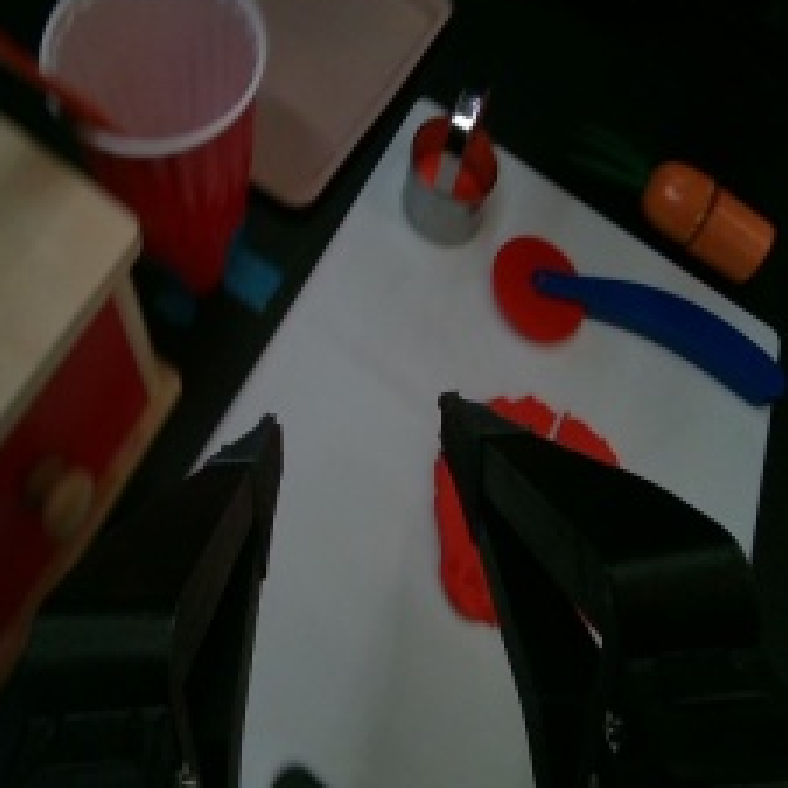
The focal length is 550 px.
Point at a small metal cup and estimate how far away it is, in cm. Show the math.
Pixel: (453, 166)
Edges: (410, 159), (496, 176)
Span in pixels = sqrt((496 - 410)^2 + (176 - 159)^2) = 88 px
Physical span ≈ 4.7 cm
Distance from the camera = focal length * physical span / span in pixels = 550 * 4.7 / 88 = 29.4 cm
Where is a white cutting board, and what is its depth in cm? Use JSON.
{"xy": [365, 674], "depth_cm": 23.1}
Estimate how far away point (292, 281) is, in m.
0.297
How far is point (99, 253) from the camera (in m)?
0.187
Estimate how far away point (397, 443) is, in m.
0.269
